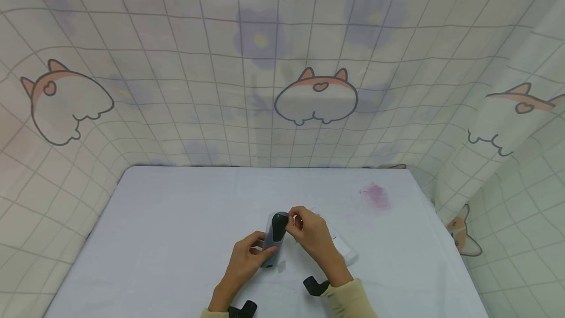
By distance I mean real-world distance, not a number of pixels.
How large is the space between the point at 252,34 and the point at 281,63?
85 millimetres

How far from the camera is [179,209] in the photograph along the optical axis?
2.188 feet

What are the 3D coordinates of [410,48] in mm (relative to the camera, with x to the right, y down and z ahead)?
(270, -260, 466)

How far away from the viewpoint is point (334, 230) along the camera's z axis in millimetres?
637

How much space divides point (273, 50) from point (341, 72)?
16.1 centimetres

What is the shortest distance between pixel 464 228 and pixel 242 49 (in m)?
0.891

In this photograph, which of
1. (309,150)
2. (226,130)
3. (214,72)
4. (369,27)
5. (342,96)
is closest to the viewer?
(369,27)

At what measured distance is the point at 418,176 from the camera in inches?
32.52

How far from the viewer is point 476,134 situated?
22.82 inches

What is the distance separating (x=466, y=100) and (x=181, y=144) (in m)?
0.858

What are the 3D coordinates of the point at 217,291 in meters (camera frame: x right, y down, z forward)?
(-0.137, 0.305, 0.456)

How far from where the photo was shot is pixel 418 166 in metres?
0.821

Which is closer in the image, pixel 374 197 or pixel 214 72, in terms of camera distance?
pixel 214 72

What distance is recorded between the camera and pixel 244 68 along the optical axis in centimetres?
48.1

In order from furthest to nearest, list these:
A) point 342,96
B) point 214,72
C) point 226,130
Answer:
1. point 226,130
2. point 342,96
3. point 214,72

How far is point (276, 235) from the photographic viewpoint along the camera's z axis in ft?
1.665

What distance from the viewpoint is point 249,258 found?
472 millimetres

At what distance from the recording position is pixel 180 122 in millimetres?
624

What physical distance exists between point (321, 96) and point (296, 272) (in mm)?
500

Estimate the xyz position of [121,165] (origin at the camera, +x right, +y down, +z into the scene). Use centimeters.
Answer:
(-53.6, 2.1, 72.9)

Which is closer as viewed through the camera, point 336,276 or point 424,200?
point 336,276

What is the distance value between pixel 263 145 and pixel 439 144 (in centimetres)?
59.6
